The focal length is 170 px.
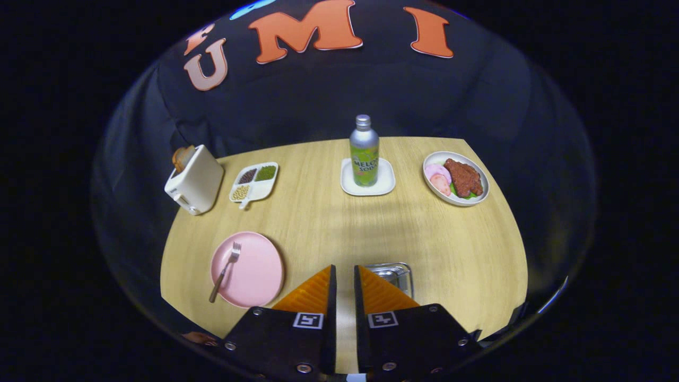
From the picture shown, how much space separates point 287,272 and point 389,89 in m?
0.69

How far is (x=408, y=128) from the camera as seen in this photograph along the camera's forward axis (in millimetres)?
623

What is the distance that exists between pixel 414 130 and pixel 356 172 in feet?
1.40

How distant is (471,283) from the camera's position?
0.24 meters

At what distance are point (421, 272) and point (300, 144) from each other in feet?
2.05

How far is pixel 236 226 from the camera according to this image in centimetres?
40.2

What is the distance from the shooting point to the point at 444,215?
0.36m

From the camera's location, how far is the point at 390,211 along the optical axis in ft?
1.26

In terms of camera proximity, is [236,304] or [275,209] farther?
[275,209]

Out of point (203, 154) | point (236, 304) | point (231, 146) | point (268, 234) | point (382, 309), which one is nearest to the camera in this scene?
point (382, 309)

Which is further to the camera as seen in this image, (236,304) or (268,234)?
(268,234)

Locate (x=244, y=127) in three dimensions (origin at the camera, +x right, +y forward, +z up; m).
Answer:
(-0.465, 0.656, 0.382)

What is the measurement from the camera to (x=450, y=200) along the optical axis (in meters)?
0.36

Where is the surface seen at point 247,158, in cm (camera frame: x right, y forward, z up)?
(-39.7, 62.1, 18.5)

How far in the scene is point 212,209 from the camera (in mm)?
457

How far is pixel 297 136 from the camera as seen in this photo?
0.70 metres

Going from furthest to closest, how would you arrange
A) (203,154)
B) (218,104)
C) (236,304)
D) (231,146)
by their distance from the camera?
(231,146)
(218,104)
(203,154)
(236,304)

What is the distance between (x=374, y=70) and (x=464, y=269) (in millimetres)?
690

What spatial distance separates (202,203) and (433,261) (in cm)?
64.6

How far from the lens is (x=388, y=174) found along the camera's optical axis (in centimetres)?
45.4

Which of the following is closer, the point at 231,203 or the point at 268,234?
the point at 268,234

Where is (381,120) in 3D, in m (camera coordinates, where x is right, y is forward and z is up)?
(0.145, 0.607, 0.347)

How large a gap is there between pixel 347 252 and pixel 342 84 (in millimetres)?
600
